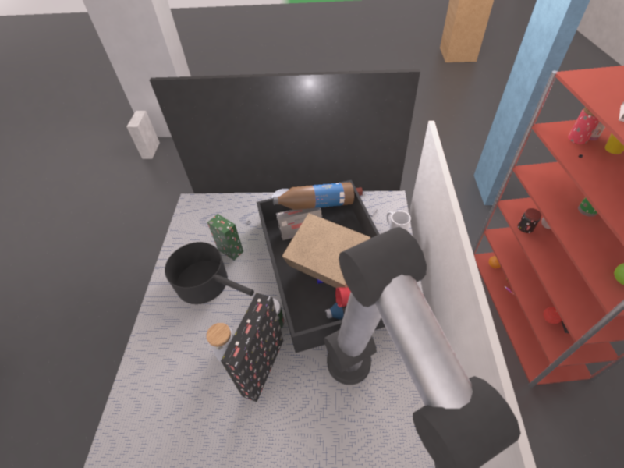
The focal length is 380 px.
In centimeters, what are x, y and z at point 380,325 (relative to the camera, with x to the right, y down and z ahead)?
(22.5, 30.3, 127.1)

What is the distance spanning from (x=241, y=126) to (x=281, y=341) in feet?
3.007

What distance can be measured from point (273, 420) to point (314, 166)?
3.604 feet

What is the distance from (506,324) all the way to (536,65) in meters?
1.284

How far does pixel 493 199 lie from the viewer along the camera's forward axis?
8.092 ft

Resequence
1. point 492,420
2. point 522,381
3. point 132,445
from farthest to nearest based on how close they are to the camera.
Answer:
point 522,381, point 132,445, point 492,420

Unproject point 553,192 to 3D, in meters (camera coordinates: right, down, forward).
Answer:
(1.023, -0.177, 1.630)

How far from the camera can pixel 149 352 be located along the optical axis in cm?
127.4

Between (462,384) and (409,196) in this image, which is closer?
(462,384)

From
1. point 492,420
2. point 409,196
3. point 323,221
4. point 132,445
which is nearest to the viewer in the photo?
point 492,420

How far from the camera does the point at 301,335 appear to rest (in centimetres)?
116.2

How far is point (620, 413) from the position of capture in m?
1.688

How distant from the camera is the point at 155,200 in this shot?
2.698m

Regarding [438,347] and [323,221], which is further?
[323,221]

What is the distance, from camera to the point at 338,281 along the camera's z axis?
4.115 feet

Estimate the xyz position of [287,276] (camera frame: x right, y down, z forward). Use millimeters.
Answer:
(-92, 159, 1437)

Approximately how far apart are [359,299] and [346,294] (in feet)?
1.832

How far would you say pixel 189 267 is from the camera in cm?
148.4

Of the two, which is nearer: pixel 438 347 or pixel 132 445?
pixel 438 347

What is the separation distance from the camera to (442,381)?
580 mm

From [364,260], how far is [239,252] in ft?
3.120

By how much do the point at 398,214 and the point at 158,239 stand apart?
164.9 cm

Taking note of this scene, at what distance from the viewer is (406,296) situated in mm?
624
